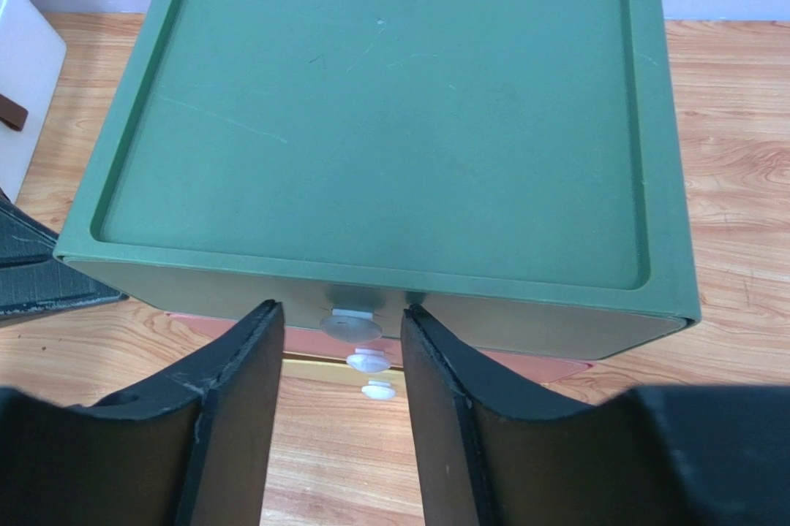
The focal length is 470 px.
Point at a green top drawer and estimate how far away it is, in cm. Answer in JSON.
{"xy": [389, 120], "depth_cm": 14.6}
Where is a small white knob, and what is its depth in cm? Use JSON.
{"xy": [350, 322], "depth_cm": 14.2}
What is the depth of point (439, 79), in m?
0.149
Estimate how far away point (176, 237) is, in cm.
13.7
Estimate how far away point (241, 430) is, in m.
0.091
